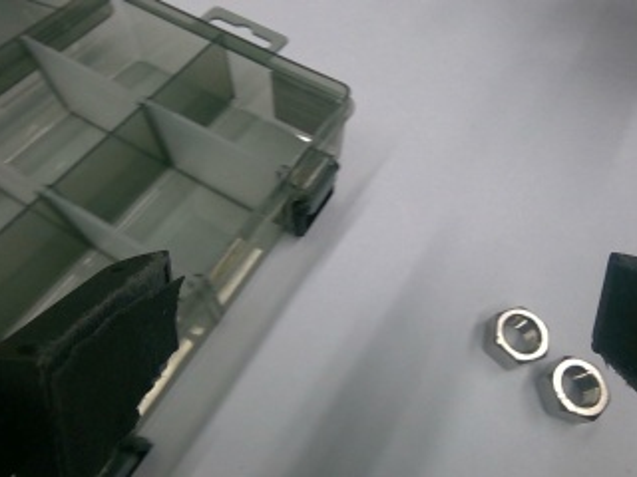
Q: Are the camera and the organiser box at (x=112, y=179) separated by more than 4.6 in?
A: Yes.
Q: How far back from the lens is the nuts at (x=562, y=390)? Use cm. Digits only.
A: 15.0
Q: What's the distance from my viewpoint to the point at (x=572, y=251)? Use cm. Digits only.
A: 19.0
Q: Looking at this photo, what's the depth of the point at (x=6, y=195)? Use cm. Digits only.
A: 19.4
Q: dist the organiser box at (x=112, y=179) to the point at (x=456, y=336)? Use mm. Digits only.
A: 149
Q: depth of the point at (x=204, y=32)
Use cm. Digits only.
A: 19.3
